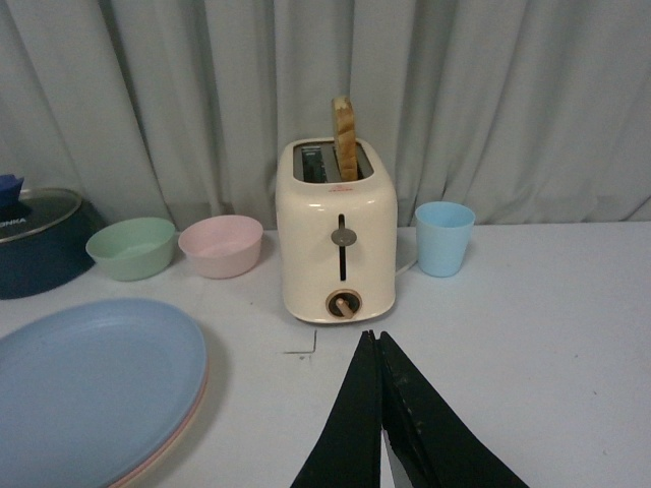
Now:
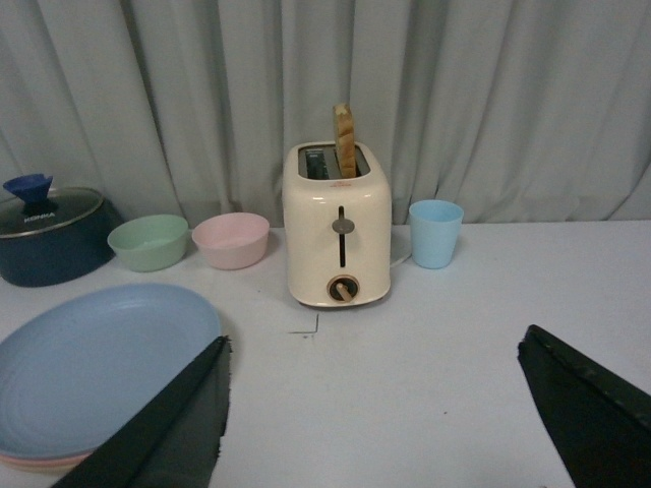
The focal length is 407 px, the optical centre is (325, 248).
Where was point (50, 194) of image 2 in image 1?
[22, 196]
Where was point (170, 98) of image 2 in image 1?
[152, 90]
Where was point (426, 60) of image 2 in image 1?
[435, 48]
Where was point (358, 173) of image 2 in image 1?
[360, 175]
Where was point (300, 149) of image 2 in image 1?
[296, 147]
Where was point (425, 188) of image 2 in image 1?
[432, 187]
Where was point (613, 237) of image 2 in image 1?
[635, 240]
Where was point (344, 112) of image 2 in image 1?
[344, 106]
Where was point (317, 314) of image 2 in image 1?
[315, 331]
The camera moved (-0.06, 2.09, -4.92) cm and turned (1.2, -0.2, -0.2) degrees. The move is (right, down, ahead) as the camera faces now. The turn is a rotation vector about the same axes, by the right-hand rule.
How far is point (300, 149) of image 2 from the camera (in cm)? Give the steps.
Same point in image 1: (296, 147)
Lens distortion: small
Without the rotation = (296, 147) rotated by (-1.2, 0.2, 0.2) degrees = (298, 156)
Disparity in y = 156 - 149 = 7 px, too small to triangulate
Depth ≈ 59.4 cm
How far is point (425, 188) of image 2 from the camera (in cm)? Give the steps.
Same point in image 1: (432, 187)
Lens distortion: small
Without the rotation = (432, 187) rotated by (-1.2, 0.2, 0.2) degrees = (433, 196)
Disparity in x = 433 - 425 = 8 px, too small to triangulate
Depth ≈ 66.0 cm
